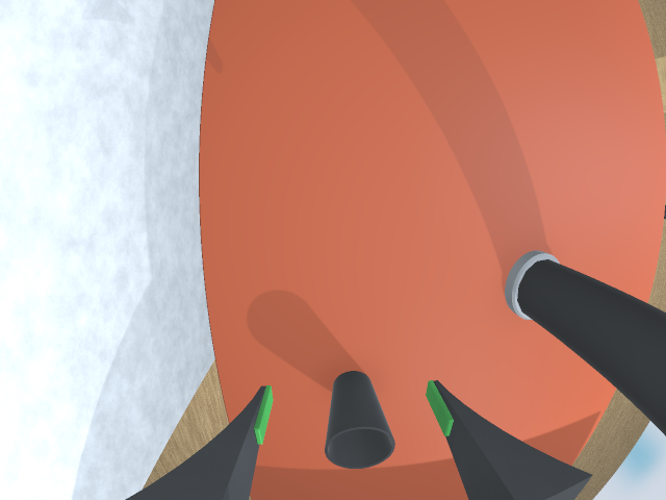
Seen from the camera, pixel (358,496) lies further off than the cup at (353,415) by about 16 centimeters.
The distance between the lens and pixel (434,58) is 27 centimeters.
Of pixel (208,289) and pixel (301,436), the one with the larger depth is pixel (301,436).
In this image, the depth of pixel (171,110) is roughly 73 centimeters.
Along the camera's viewing axis, pixel (394,141) is 29 centimeters out.
Looking through the camera, pixel (643,140) is about 29 centimeters away.
